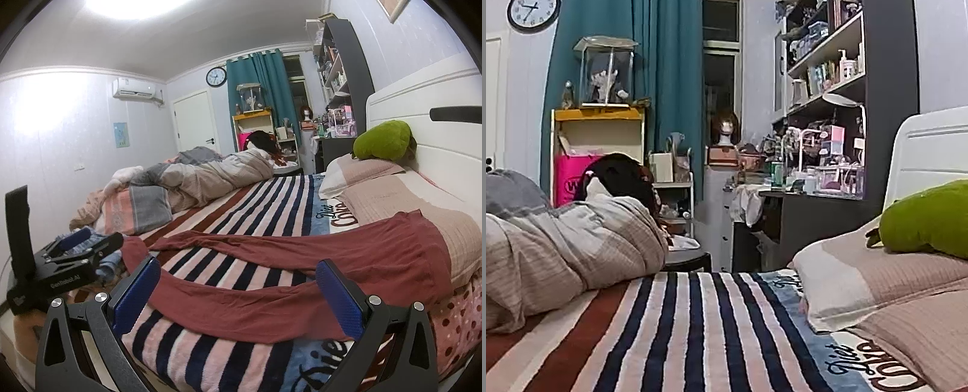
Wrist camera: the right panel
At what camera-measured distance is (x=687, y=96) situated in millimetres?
3065

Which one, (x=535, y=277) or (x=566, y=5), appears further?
(x=566, y=5)

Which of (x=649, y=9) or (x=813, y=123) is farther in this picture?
(x=649, y=9)

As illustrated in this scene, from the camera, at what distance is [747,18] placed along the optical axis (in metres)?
3.225

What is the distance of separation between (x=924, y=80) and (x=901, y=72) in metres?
0.100

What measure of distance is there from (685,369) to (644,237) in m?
0.637

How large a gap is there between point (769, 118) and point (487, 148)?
6.839 ft

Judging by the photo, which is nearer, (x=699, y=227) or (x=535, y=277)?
(x=535, y=277)

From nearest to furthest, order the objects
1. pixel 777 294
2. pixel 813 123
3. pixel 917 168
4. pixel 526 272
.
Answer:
pixel 526 272, pixel 777 294, pixel 917 168, pixel 813 123

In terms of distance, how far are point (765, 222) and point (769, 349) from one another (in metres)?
1.310

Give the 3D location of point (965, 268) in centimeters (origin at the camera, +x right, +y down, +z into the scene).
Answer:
(55.1, 13.0, 90.7)

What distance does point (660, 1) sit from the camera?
3041 millimetres

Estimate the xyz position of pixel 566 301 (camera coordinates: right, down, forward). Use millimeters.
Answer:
(-378, 238, 970)

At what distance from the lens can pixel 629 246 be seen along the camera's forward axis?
1.227 m

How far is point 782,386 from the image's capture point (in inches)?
25.29

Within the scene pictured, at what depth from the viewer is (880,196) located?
5.573ft

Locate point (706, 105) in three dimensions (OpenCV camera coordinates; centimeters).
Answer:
(-14.1, -67.3, 323.2)

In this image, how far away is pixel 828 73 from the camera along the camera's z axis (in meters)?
2.320

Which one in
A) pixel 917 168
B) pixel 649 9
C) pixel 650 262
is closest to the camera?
pixel 650 262

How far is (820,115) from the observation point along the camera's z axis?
8.423 ft

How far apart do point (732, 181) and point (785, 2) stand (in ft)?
4.531

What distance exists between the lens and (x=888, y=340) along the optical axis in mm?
799

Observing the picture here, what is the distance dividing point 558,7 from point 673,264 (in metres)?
2.317
